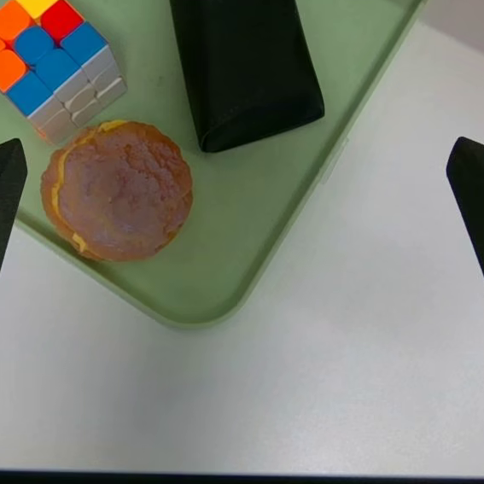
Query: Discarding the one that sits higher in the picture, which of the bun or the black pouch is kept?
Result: the bun
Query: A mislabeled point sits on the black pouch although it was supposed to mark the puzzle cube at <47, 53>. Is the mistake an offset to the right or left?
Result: right
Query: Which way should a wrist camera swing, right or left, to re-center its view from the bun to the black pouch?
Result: right
